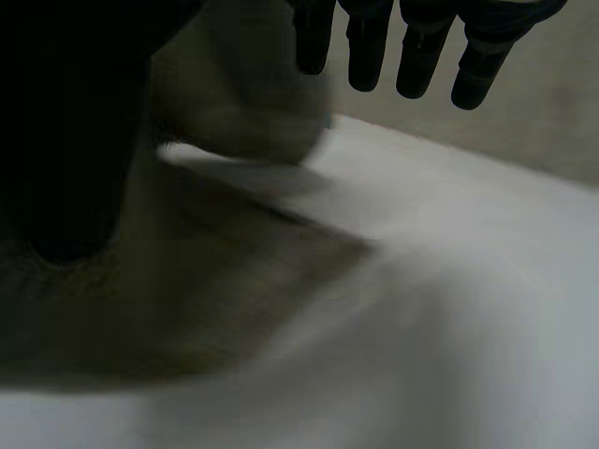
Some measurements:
The camera is separated from point (500, 332) by 18.9 cm.
Relative to the camera, point (320, 167) sits at a depth of 41.4 cm.
Of point (510, 325) and point (513, 181), the one nearer the lens is point (510, 325).
The straight-line distance between point (320, 167) and point (542, 125) is 36.2 cm.
From the lens, point (542, 125) is about 53.3 cm away.
From the viewpoint of this photo, point (588, 339) is 19.3 cm away.
